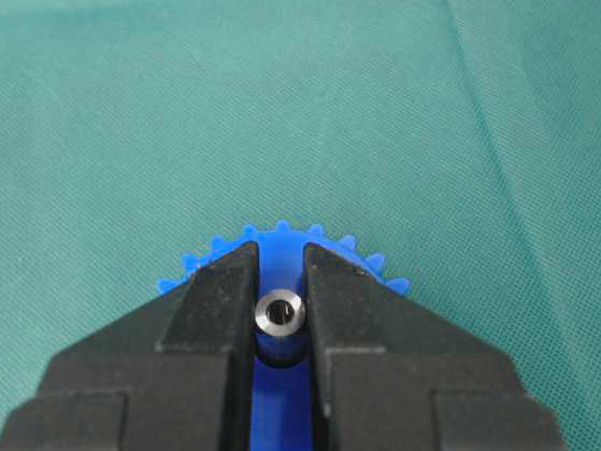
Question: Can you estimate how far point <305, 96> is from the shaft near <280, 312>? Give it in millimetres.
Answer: Approximately 136 millimetres.

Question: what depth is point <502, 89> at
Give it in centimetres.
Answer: Approximately 25.6 centimetres.

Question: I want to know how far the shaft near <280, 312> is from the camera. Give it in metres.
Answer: Approximately 0.135 metres.

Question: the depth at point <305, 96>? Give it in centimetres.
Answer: Approximately 25.5 centimetres.

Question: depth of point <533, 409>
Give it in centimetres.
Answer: Approximately 8.1 centimetres.

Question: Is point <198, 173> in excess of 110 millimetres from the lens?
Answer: Yes.

